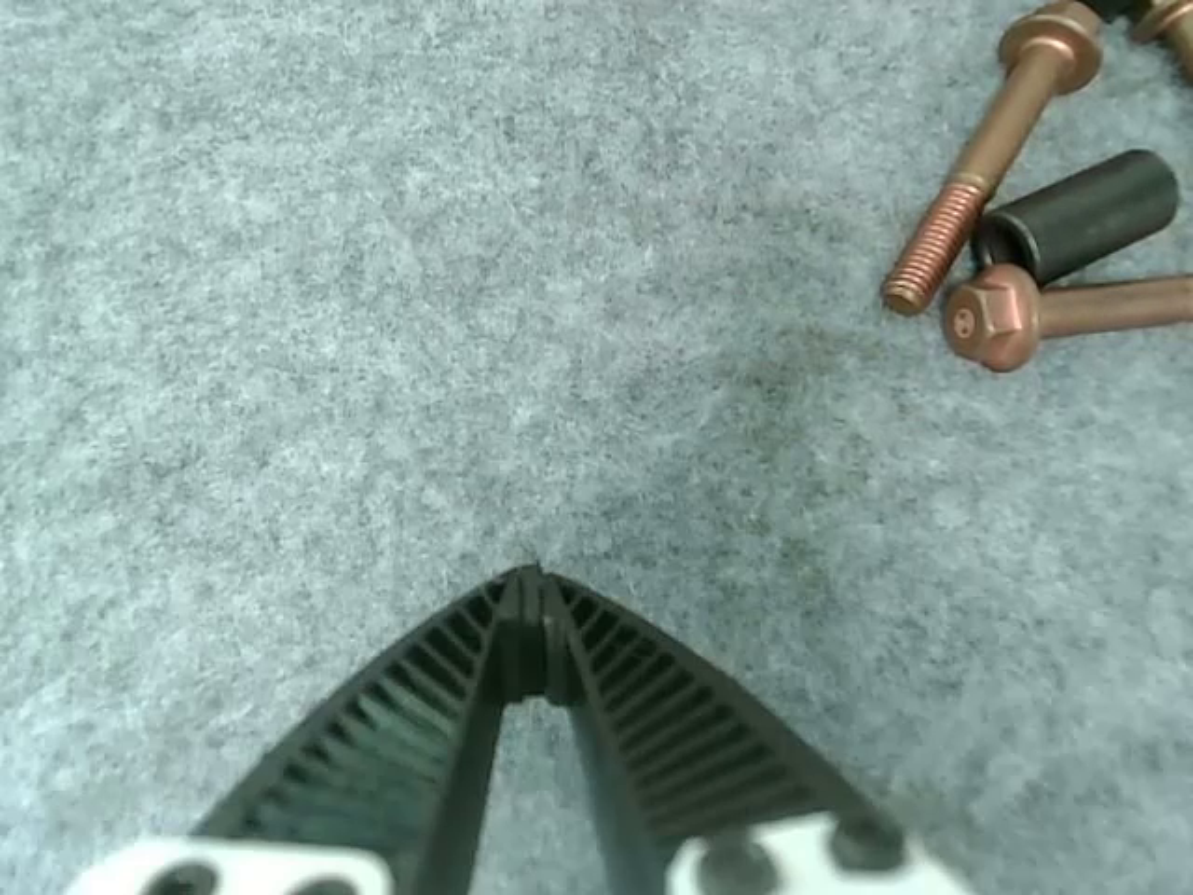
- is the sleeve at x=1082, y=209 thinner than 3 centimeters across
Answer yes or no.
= yes
